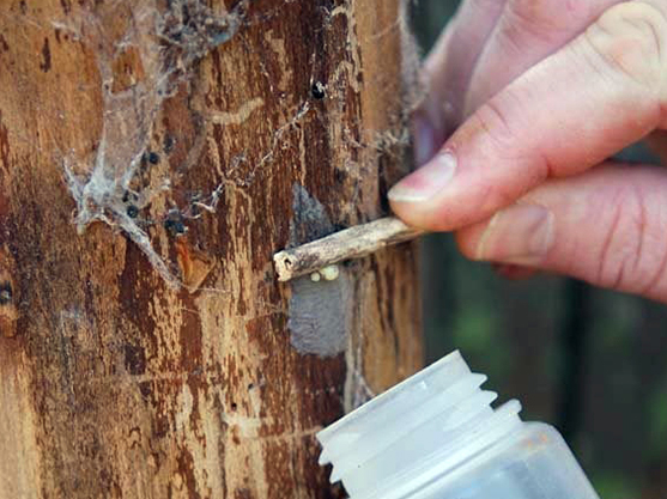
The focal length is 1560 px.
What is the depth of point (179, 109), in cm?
30.1
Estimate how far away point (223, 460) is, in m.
0.321
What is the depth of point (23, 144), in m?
0.299
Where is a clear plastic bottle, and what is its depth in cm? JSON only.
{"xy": [444, 455], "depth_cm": 31.3}
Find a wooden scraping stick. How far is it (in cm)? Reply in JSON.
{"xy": [341, 247], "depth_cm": 32.5}
